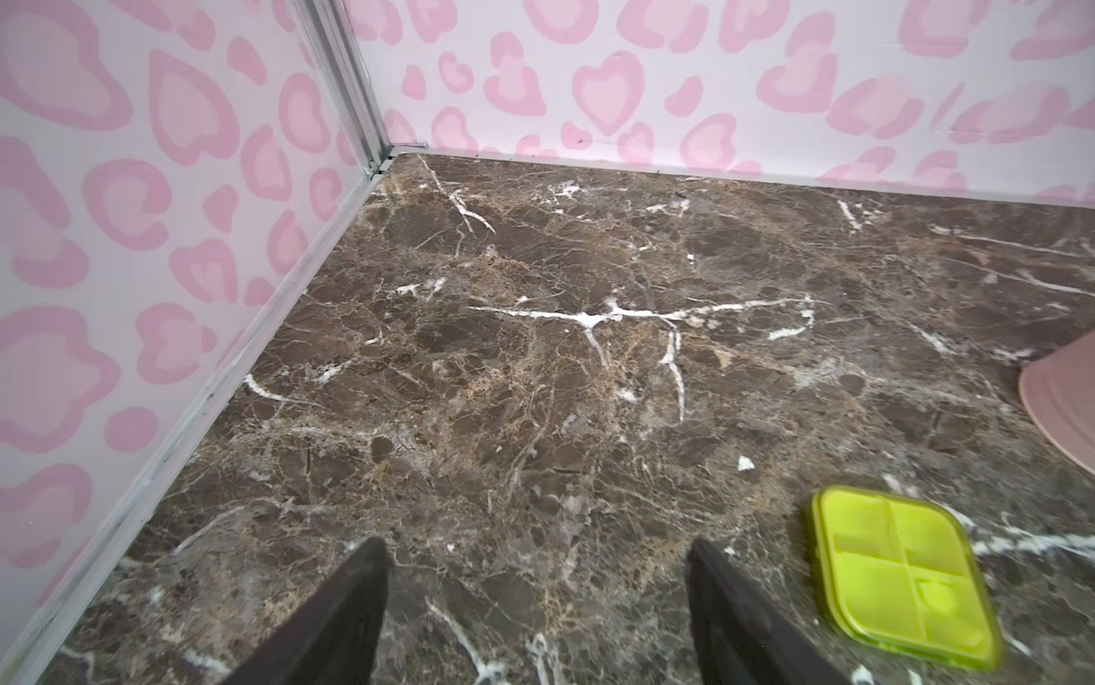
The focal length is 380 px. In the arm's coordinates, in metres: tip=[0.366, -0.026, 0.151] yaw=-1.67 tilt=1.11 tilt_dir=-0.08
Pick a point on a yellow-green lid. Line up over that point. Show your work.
Yellow-green lid: pixel (903, 593)
Where the gripper would land: (544, 606)
Offset right in the picture ≈ 0.175 m
Offset up in the picture ≈ 0.003 m
Picture right, in the arm's axes = (cos(yaw), sin(yaw)) = (cos(-1.67), sin(-1.67)) = (-0.099, -0.995)
Picture up, in the arm's axes = (-sin(yaw), cos(yaw)) = (0.995, -0.099)
Move = offset right * picture right + offset up * picture up = 0.175 * (-0.099, -0.995) + 0.003 * (0.995, -0.099) = (-0.014, -0.174) m
Target = tip + move = (0.366, -0.026) + (-0.014, -0.174) = (0.352, -0.200) m
Length of the move = sqrt((-0.014)^2 + (-0.174)^2) = 0.175 m
Already lined up (within 0.02 m)? 0.175 >= 0.02, so no
